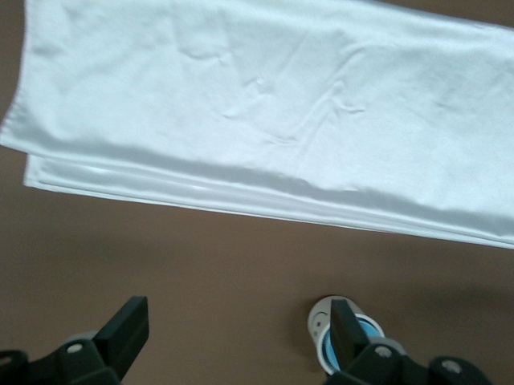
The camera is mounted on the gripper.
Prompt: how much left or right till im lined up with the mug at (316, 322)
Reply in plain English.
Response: For the fingers to line up with the mug at (316, 322), the hand should shift 9.4cm right.

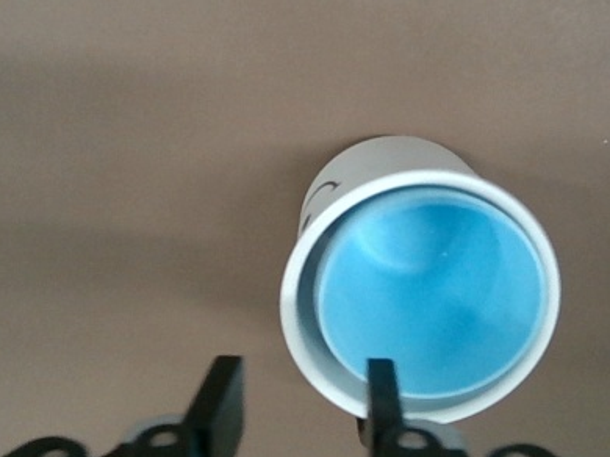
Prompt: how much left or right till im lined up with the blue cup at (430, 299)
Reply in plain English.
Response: For the fingers to line up with the blue cup at (430, 299), the hand should shift 4.8cm right.

